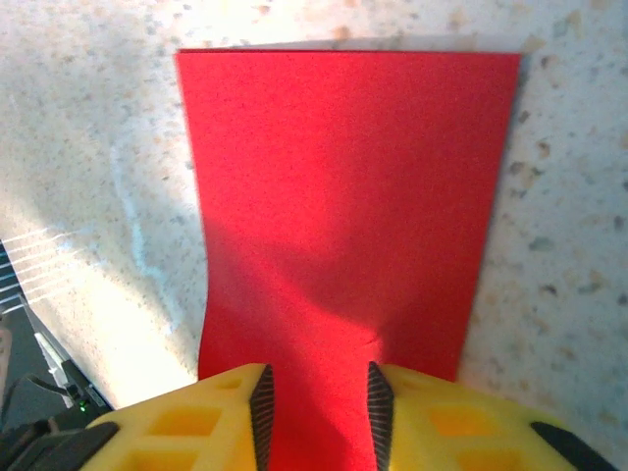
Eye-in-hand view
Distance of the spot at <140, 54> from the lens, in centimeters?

12.4 cm

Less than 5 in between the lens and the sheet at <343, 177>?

yes

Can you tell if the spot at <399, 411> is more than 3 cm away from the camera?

yes

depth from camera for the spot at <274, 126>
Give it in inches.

3.7 in

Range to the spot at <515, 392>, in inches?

3.0 in

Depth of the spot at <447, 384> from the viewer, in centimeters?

7.7 cm

